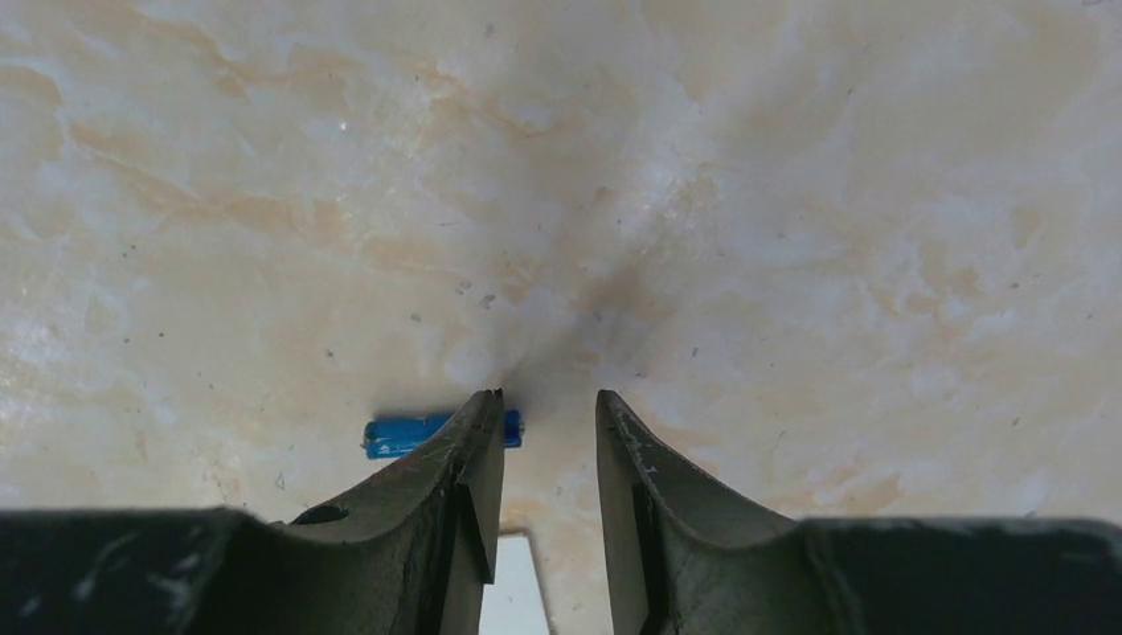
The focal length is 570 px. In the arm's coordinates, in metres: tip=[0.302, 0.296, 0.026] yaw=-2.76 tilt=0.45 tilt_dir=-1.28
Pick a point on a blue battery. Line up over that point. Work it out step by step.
Blue battery: pixel (394, 435)
Where the gripper would land: (545, 383)
Offset right in the image ≈ -0.041 m
Offset up in the image ≈ -0.014 m
Image right, in the arm's axes = (cos(yaw), sin(yaw)) = (cos(-2.76), sin(-2.76)) = (-0.928, -0.372)
Image up, in the arm's axes = (-sin(yaw), cos(yaw)) = (0.372, -0.928)
Move = offset right × image right + offset up × image up = -0.041 × (-0.928, -0.372) + (-0.014) × (0.372, -0.928) = (0.033, 0.028) m
New position = tip + move = (0.302, 0.296) + (0.033, 0.028) = (0.335, 0.324) m
Distance to move = √(0.033² + 0.028²) = 0.043 m
Lined up before the move (within 0.02 m)? 0.043 ≥ 0.02, so no
